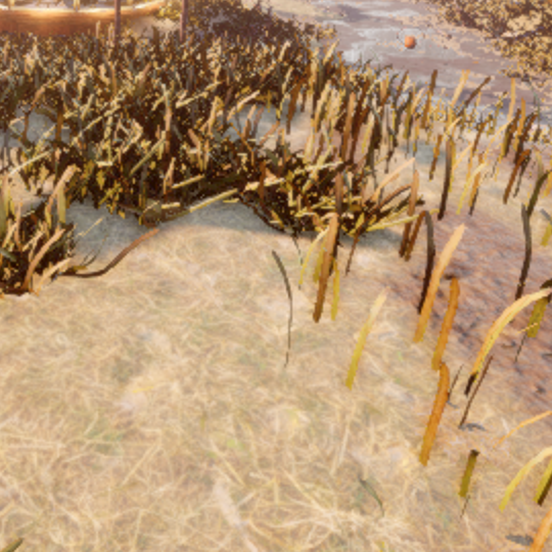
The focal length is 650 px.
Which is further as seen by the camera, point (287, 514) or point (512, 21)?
point (512, 21)

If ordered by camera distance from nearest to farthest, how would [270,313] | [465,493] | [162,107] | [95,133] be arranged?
[465,493] < [270,313] < [95,133] < [162,107]

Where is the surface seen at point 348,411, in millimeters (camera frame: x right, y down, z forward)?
(514, 1025, 5849)

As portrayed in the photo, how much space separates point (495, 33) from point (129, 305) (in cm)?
2848

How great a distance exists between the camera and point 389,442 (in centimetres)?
566

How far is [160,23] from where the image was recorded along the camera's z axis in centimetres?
1982

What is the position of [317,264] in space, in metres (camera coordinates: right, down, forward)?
(0.39, -0.18, 7.24)

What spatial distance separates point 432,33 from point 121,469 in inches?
1110

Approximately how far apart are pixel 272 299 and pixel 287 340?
2.09ft

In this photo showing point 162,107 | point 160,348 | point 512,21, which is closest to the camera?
point 160,348

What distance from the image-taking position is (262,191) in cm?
788

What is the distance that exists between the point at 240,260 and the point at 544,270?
353cm

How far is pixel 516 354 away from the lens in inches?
274

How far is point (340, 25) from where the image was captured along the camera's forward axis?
29.0 metres

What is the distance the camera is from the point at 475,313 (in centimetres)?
742

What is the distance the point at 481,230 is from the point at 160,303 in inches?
178

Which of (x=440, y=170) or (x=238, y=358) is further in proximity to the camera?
(x=440, y=170)

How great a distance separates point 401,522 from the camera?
5.08 meters

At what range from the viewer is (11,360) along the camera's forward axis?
5568 millimetres

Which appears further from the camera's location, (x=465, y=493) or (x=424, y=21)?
(x=424, y=21)

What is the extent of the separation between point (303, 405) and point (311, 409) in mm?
71

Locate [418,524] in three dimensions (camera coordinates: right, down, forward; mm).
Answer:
(866, 1576, 5091)

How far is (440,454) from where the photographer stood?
18.6 feet
